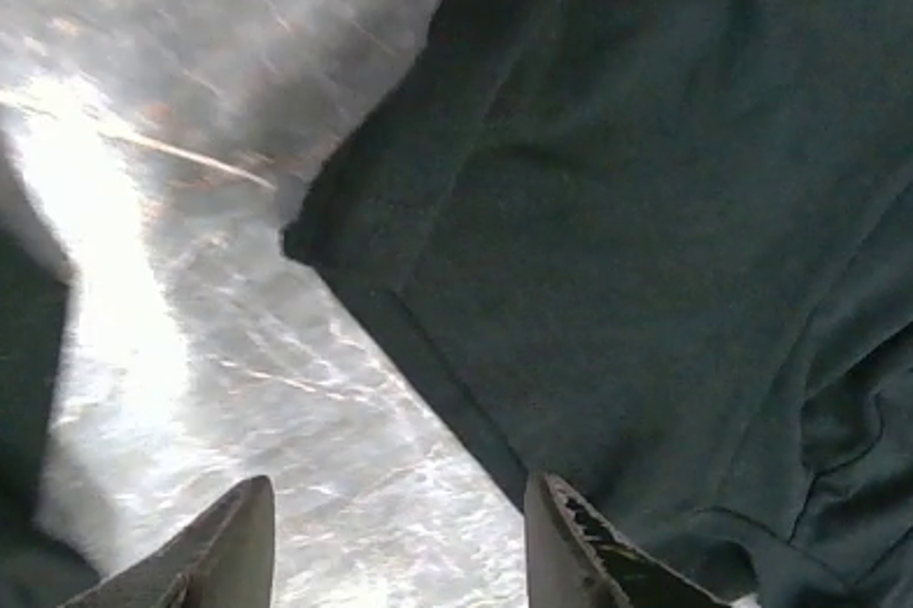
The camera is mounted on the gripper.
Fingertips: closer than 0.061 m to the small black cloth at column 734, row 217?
Nope
